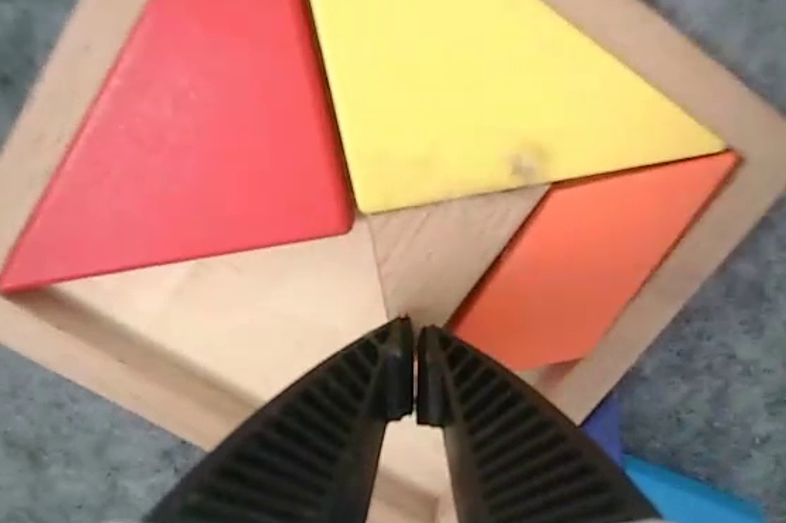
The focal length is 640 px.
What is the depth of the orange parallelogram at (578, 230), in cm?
13.2
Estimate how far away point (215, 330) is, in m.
0.14
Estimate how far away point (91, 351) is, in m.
0.13
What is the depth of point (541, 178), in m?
0.12
